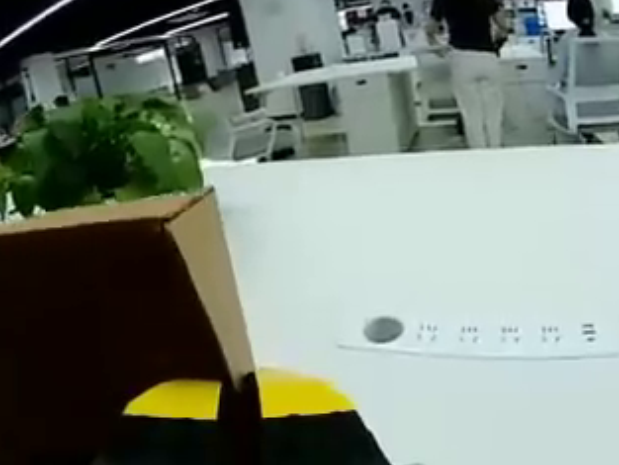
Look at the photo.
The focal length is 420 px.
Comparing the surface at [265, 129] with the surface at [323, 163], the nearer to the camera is the surface at [323, 163].
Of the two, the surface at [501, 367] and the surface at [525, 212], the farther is the surface at [525, 212].
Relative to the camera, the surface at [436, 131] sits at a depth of 3.009 m.
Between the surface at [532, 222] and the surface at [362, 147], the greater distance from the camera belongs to the surface at [362, 147].
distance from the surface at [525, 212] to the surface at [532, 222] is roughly 0.034 m
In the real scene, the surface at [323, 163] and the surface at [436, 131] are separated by 2.334 m, point to point.
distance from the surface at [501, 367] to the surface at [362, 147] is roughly 2.925 m
